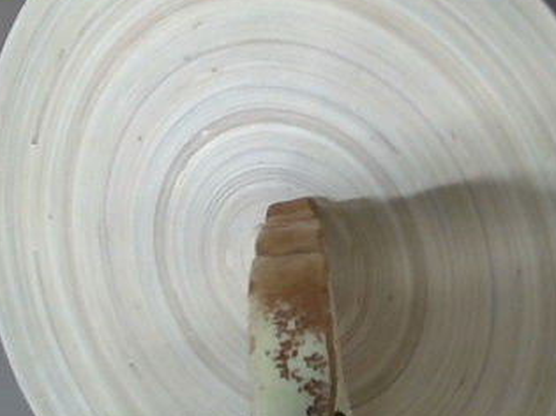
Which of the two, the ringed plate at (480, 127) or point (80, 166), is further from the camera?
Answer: Point (80, 166) is farther.
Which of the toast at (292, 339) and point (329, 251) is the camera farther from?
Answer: Point (329, 251), it's more distant.
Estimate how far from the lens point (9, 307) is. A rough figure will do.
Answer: It's 34 cm away.
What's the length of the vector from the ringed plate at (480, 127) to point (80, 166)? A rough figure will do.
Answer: The distance is about 18 cm.
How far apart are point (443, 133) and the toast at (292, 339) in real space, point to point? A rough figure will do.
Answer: Around 11 cm, point to point.
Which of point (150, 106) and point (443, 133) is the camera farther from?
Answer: Point (150, 106).
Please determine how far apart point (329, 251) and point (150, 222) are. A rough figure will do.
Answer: Looks like 9 cm.
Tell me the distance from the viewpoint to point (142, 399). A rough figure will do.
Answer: Point (142, 399) sits about 33 cm away.
